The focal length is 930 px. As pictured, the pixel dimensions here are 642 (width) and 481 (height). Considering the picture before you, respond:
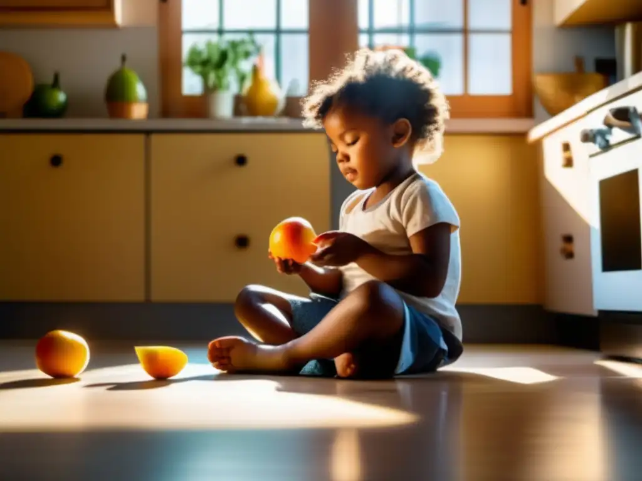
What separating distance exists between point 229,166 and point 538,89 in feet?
3.80

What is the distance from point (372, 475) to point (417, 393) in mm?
692

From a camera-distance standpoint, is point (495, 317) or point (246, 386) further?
point (495, 317)

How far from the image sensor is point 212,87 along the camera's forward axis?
11.2 ft

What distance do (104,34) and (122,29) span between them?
75mm

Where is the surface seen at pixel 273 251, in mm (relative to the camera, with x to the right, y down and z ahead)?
(-94, 22, 1825)

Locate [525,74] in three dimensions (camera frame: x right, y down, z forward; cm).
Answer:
(77, -63, 352)

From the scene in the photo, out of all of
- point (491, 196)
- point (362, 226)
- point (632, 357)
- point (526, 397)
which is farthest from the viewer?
point (491, 196)

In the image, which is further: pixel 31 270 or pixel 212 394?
pixel 31 270

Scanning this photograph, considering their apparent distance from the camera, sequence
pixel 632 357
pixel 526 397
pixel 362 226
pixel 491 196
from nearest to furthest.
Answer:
pixel 526 397 < pixel 362 226 < pixel 632 357 < pixel 491 196

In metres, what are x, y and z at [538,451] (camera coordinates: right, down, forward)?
(0.21, 0.21, 0.91)

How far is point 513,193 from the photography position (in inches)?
125

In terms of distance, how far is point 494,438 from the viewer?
0.99m

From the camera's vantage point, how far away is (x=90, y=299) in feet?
10.5

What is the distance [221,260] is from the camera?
10.4 feet

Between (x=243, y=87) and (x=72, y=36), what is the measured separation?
692mm

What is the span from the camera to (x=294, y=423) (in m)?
1.11

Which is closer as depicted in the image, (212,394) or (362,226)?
(212,394)

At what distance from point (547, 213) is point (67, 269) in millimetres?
1633

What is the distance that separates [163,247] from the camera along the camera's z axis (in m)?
3.18

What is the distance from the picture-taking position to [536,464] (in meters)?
0.83

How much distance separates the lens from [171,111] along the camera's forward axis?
3.57 metres

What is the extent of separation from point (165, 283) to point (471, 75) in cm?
141
